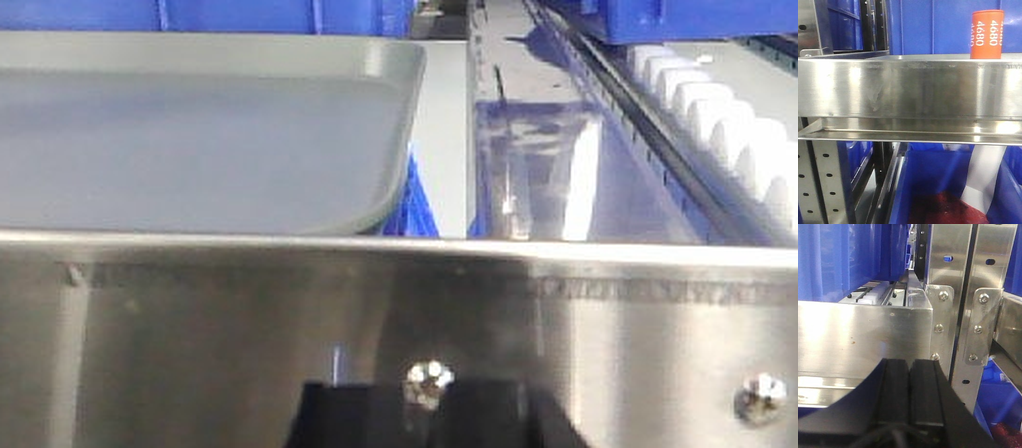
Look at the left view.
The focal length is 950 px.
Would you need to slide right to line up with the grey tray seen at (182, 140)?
No
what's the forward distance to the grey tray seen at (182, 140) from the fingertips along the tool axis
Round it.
0.20 metres
